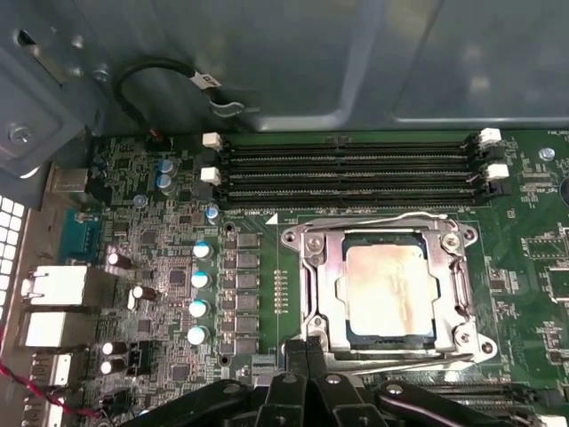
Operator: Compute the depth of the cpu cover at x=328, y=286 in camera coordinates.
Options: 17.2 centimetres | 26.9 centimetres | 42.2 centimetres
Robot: 17.2 centimetres
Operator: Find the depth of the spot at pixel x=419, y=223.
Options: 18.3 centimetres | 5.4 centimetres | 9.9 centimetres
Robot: 18.3 centimetres
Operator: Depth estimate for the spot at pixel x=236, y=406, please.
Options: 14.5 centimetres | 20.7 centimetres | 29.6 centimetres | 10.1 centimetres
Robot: 10.1 centimetres
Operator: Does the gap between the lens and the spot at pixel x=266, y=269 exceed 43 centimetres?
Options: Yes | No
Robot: No
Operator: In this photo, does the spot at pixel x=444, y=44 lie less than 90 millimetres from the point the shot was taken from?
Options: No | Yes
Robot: No
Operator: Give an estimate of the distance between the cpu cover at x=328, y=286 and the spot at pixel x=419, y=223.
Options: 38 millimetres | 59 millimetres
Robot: 59 millimetres
